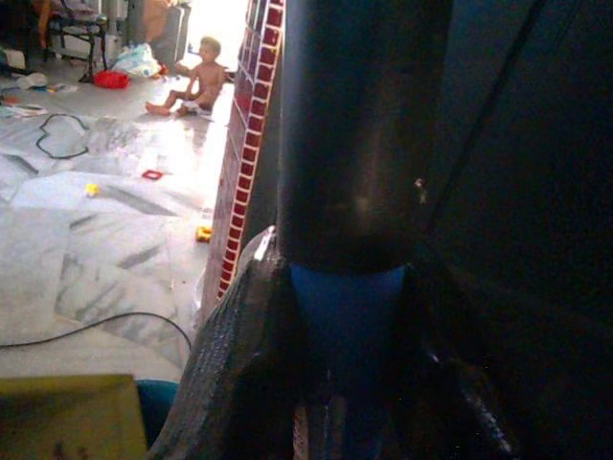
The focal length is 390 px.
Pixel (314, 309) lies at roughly 6 cm from the camera.
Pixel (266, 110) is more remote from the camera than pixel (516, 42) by 8 cm.
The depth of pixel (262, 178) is 50 cm.
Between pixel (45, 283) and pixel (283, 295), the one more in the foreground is pixel (283, 295).
